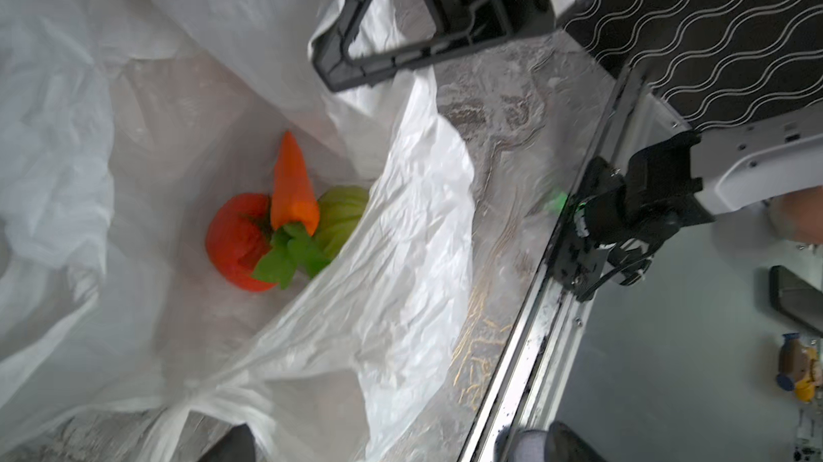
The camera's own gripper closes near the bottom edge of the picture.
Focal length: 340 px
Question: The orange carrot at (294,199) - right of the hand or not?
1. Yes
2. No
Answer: 2.

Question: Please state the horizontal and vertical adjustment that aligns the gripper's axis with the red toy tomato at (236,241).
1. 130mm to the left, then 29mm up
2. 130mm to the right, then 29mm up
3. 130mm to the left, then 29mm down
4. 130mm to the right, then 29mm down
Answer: 3.

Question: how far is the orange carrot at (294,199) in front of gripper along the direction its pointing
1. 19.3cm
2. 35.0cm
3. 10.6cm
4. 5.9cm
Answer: 1.

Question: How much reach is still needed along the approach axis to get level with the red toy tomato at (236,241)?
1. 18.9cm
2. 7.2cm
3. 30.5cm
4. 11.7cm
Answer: 1.

